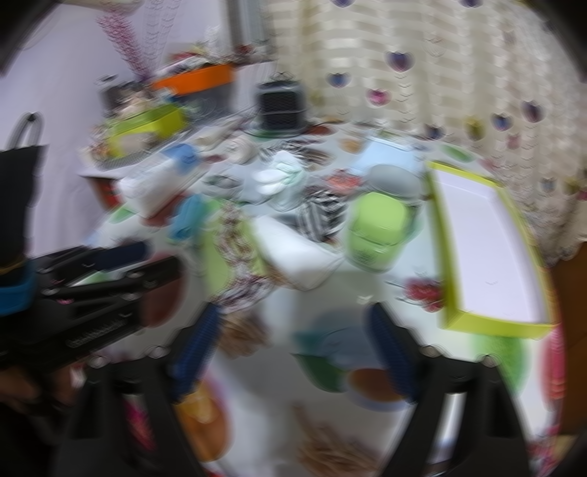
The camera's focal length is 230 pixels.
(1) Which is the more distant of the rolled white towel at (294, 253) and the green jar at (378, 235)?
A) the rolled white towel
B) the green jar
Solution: A
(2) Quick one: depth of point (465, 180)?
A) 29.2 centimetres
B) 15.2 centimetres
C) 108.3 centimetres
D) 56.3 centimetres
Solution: A
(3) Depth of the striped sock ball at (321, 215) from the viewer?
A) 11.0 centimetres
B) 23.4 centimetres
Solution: B
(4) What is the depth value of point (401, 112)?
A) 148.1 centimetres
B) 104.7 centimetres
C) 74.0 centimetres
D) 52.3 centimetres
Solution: D
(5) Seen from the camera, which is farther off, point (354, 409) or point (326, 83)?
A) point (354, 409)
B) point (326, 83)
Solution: B
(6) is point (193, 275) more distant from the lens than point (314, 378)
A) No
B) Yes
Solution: B
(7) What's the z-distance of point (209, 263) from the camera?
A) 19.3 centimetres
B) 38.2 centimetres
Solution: A
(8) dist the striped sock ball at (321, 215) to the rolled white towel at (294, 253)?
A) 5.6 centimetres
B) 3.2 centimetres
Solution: A
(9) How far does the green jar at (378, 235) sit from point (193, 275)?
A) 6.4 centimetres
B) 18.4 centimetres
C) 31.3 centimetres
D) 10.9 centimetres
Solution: B
